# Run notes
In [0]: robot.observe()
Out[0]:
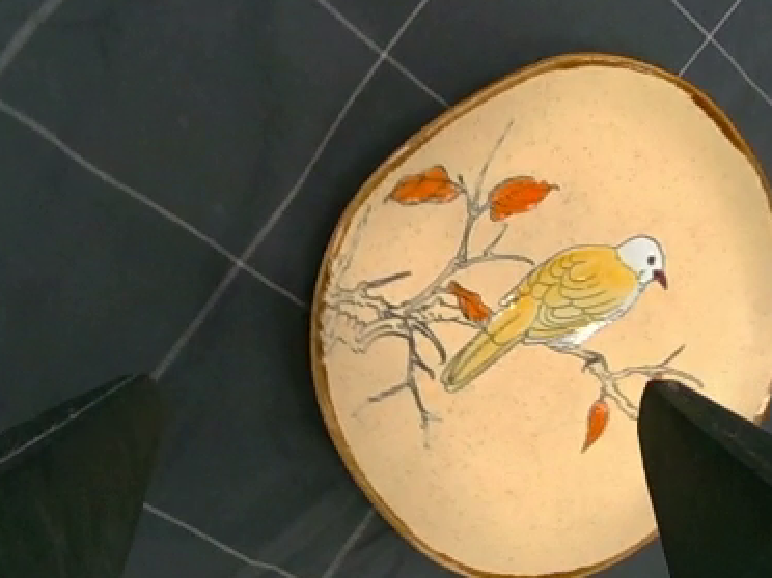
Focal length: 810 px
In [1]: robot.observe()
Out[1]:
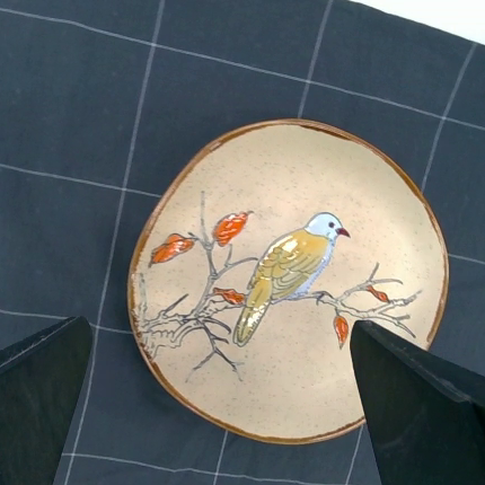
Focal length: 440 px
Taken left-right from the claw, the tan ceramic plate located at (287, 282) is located 38 mm to the right.
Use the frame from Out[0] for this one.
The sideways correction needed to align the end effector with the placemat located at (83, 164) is 103 mm to the left.
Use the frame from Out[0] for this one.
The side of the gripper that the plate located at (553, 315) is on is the right.
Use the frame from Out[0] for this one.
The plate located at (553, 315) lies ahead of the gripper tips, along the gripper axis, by 114 mm.
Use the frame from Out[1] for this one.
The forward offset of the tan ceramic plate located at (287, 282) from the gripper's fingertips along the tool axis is 98 mm.
